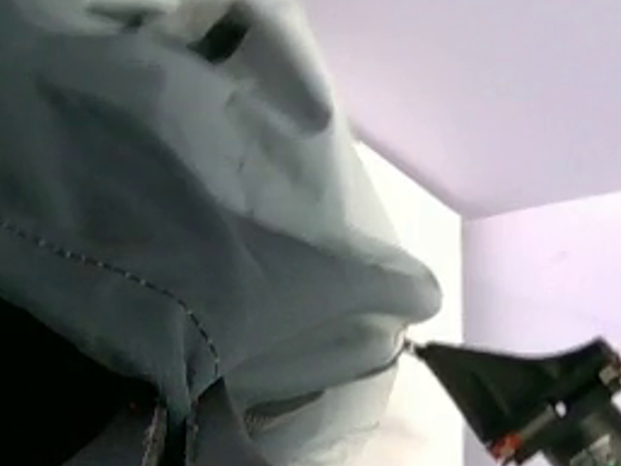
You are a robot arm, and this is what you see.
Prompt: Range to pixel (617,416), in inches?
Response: 23.7 in

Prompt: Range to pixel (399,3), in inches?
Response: 27.6 in

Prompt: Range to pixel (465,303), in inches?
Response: 43.3 in

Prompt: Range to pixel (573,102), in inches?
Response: 33.2 in

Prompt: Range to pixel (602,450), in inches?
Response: 23.3 in

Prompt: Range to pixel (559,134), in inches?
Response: 35.7 in

